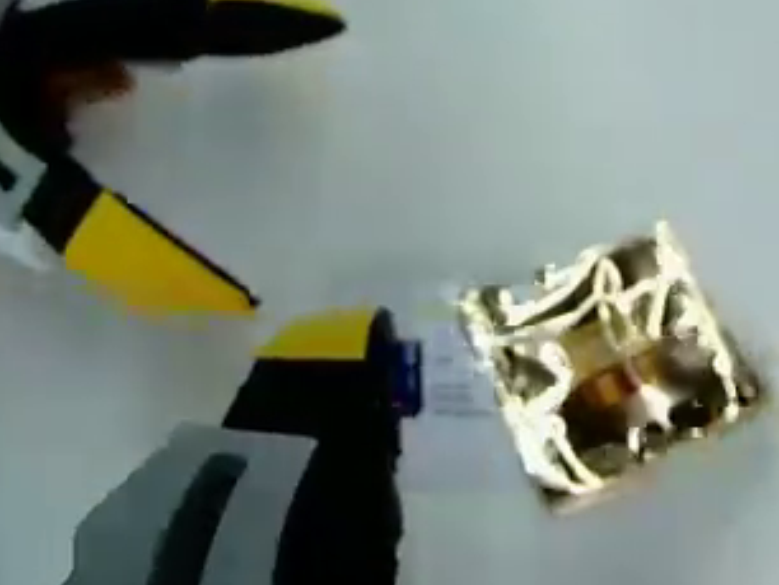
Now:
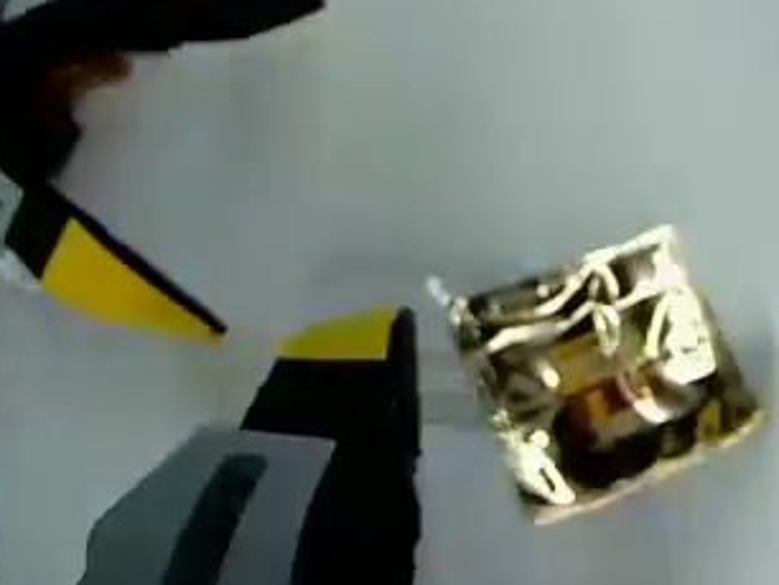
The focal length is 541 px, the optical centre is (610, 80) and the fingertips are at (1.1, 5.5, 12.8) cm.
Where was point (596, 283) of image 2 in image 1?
[600, 275]
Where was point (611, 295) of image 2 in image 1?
[615, 287]
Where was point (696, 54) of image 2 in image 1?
[680, 75]
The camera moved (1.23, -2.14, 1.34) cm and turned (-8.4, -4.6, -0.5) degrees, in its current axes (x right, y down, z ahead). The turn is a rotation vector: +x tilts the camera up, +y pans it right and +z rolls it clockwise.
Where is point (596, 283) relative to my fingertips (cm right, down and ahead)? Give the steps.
In image 1: (600, 275)
Lens distortion: small
Without the rotation = (600, 275) rotated by (8.4, 4.6, 0.5) degrees = (642, 190)
Shift in y = 190 - 283 = -93 px
Pixels from centre = 190 - 80 = 110 px
Depth = (focal length * move down - pixels from centre * move ahead) / shift = (541 * (-2.14) - 110 * 1.34) / (-93) = (-1157.74 - 147.4) / (-93) = -1305.14 / (-93) = 14.0 cm
Right of the camera: about -0.4 cm
Down from the camera: about 5.6 cm
Offset = (right, down, depth) - fingertips = (-0.4, 5.6, 14.0) - (1.1, 5.5, 12.8) = (-1.5, 0.1, 1.2) cm
Is that point where the fingertips would close? maybe
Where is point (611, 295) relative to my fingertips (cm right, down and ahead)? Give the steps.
In image 1: (615, 287)
Lens distortion: small
Without the rotation = (615, 287) rotated by (8.4, 4.6, 0.5) degrees = (656, 201)
Shift in y = 201 - 295 = -94 px
Pixels from centre = 201 - 80 = 121 px
Depth = (focal length * move down - pixels from centre * move ahead) / shift = (541 * (-2.14) - 121 * 1.34) / (-94) = (-1157.74 - 162.14) / (-94) = -1319.88 / (-94) = 14.0 cm
Right of the camera: about 0.0 cm
Down from the camera: about 5.9 cm
Offset = (right, down, depth) - fingertips = (0.0, 5.9, 14.0) - (1.1, 5.5, 12.8) = (-1.1, 0.4, 1.2) cm
Is that point where the fingertips would close? maybe
